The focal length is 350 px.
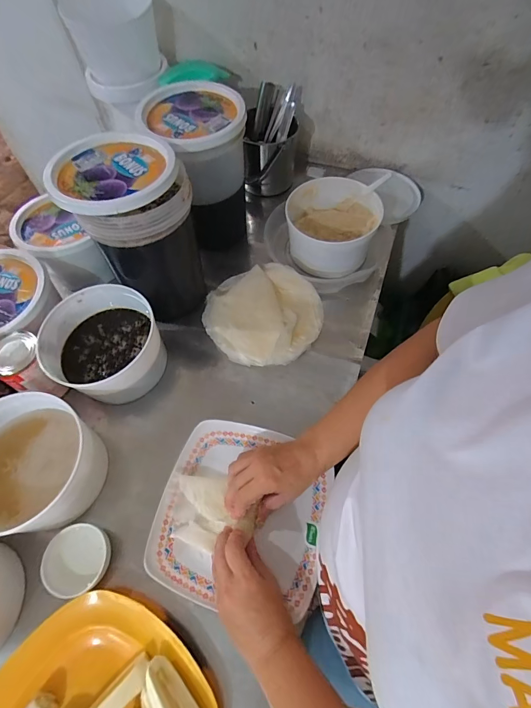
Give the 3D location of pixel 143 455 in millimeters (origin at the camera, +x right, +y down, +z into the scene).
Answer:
(-189, 157, 545)

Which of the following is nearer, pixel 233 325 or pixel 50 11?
pixel 233 325

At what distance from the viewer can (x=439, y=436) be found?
0.235 meters

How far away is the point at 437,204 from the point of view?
90.2 centimetres

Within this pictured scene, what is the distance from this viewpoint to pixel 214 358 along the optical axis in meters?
0.613

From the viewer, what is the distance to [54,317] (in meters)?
0.549

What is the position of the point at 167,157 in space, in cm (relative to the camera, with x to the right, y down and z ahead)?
(-13.4, -26.8, 47.8)

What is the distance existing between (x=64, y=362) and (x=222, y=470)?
299 mm

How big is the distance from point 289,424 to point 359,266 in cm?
33.5

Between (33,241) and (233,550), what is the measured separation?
593mm

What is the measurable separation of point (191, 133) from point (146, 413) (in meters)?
0.452

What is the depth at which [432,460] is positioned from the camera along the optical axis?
22.9 cm

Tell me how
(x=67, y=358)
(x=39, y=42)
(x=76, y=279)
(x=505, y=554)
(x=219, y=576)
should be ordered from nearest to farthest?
(x=505, y=554) → (x=219, y=576) → (x=67, y=358) → (x=76, y=279) → (x=39, y=42)

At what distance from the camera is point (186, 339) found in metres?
0.637

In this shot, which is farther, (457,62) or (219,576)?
(457,62)

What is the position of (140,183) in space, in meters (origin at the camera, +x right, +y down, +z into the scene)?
(-0.168, -0.230, 0.474)

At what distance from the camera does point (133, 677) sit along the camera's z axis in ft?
1.262

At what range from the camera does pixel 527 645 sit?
0.166m

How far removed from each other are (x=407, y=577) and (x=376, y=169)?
0.923m

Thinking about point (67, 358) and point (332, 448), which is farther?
point (67, 358)

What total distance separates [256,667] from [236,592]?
68 millimetres

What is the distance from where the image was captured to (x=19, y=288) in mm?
567

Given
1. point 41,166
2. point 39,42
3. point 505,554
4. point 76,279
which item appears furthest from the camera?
point 41,166
